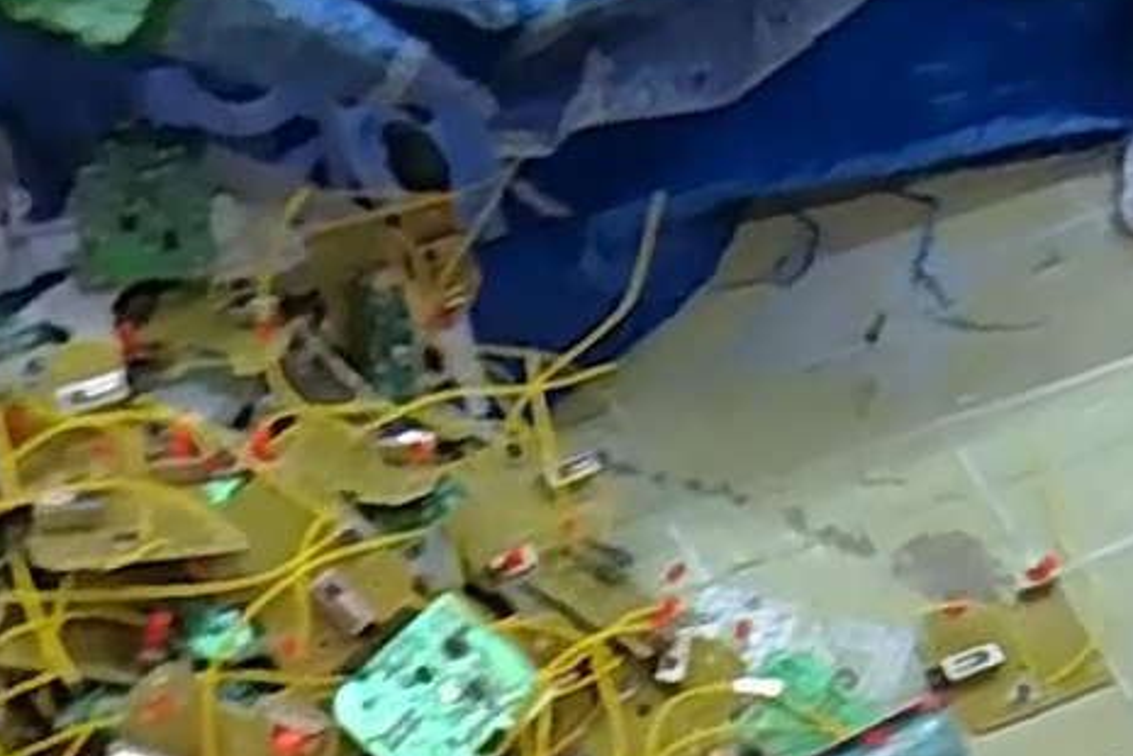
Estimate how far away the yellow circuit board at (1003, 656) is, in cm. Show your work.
Endpoints: (931, 686), (1079, 619)
Real span ≈ 4.1 cm
Apparent span = sqrt((1079 - 931)^2 + (686 - 619)^2) = 162 px
Focal length ≈ 1570 px
Distance from the camera = focal length * real span / apparent span = 1570 * 4.1 / 162 = 39.7 cm
